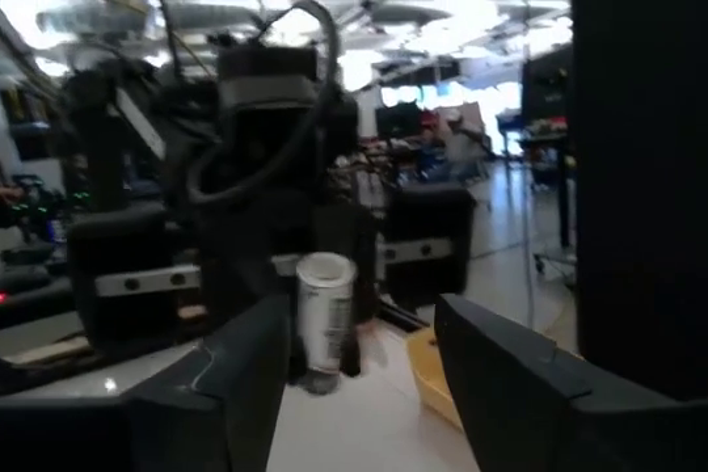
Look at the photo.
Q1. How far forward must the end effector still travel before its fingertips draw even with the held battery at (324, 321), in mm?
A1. ~9 mm.

